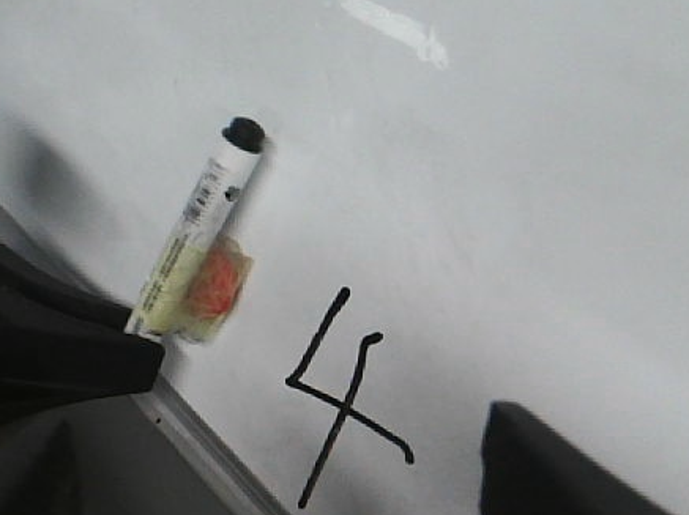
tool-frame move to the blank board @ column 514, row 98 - Right 6.9 cm, up 3.5 cm and forward 12.8 cm.
